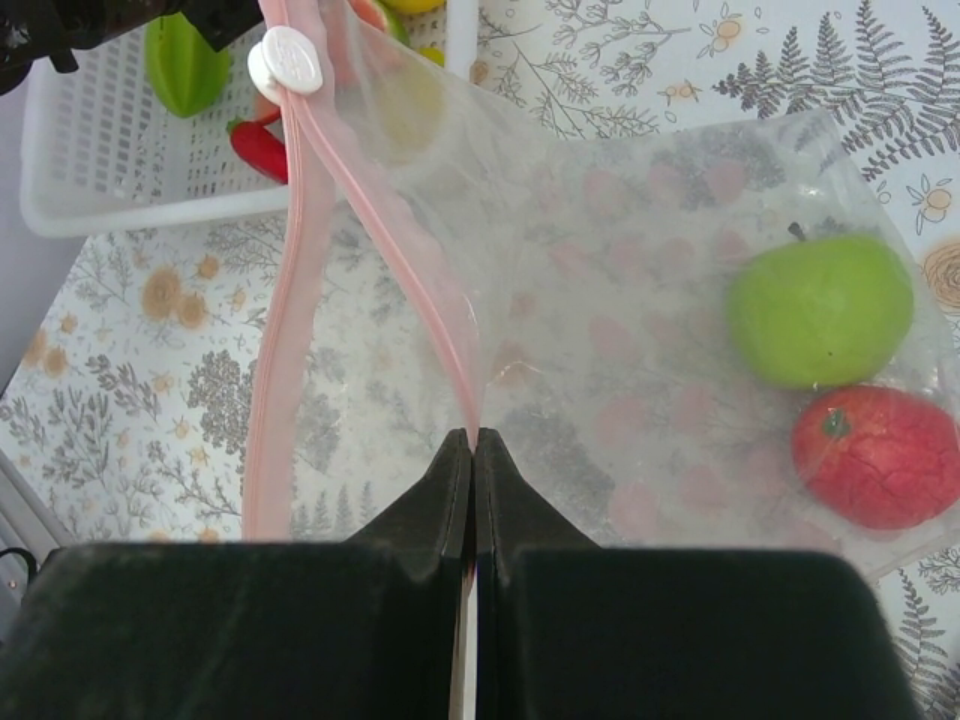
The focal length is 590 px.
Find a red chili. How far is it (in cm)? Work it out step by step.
Location: (255, 143)
Edges: (249, 164), (272, 135)
Size in pixels = √((272 − 249)² + (164 − 135)²) = 37 px
True size ≈ 2.8 cm
Distance from the camera = focal length × true size / size in pixels = 590 × 2.8 / 37 = 44.6 cm
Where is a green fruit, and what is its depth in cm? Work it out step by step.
Location: (818, 308)
Edges: (810, 241), (831, 384)
Size in pixels = √((831 − 810)² + (384 − 241)²) = 145 px
True size ≈ 7.3 cm
Distance from the camera = focal length × true size / size in pixels = 590 × 7.3 / 145 = 29.7 cm
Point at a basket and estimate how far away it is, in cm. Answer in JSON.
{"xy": [111, 164], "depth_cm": 46.2}
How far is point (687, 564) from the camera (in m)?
0.033
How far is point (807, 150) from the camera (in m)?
0.332
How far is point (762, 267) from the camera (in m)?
0.320
